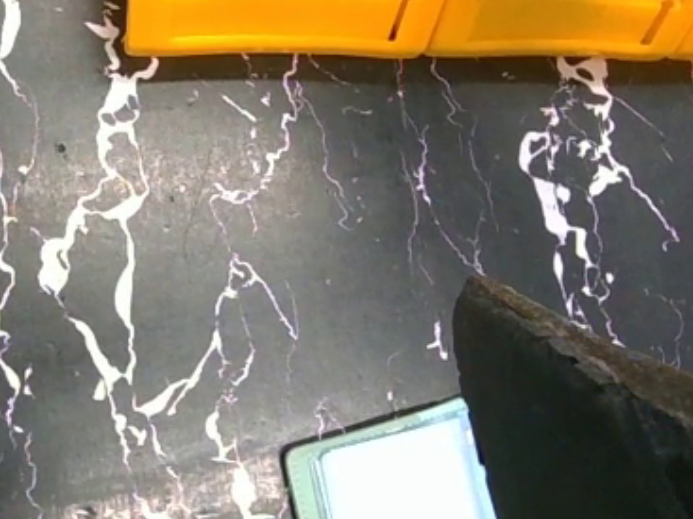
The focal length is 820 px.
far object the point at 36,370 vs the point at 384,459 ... the point at 384,459
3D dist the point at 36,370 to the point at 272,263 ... 100 mm
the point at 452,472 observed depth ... 346 mm
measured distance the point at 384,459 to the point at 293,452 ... 37 mm
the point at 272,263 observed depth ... 328 mm
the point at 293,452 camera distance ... 322 mm
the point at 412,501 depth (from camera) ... 337 mm
